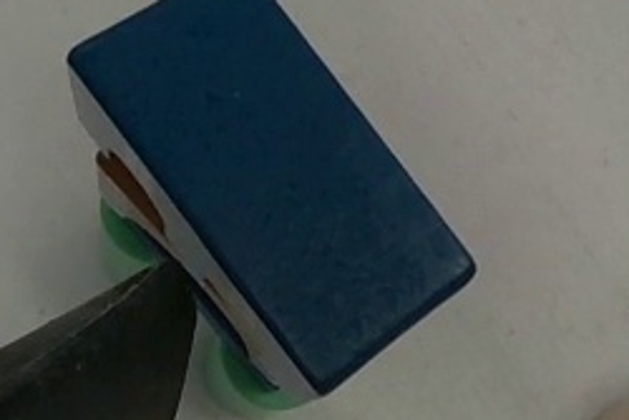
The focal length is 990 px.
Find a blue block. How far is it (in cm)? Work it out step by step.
Pixel: (252, 167)
Edges: (129, 19), (382, 345)
Size in pixels = √((382 - 129)² + (345 - 19)²) = 413 px
True size ≈ 5.8 cm
Distance from the camera = focal length × true size / size in pixels = 990 × 5.8 / 413 = 13.9 cm
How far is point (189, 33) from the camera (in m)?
0.139
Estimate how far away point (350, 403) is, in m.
0.297
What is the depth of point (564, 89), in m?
0.346
